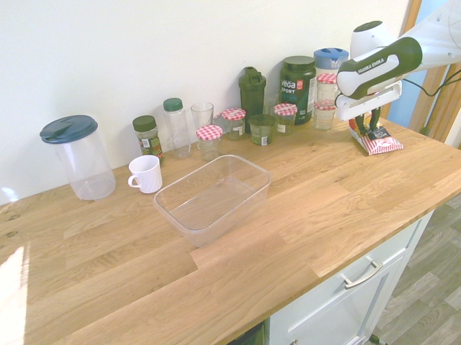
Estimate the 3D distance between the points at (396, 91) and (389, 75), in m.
0.33
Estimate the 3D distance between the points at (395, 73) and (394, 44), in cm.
5.3
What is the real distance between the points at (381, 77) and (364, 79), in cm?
5.1
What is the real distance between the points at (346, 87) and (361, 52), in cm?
12.4
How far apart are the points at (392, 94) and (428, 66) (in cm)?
36.2
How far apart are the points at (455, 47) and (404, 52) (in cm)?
7.5
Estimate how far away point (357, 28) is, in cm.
72.4
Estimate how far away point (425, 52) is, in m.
0.49
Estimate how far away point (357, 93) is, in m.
0.68
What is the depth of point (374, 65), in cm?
58.4
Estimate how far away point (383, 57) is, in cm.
55.7
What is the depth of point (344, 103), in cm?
83.0
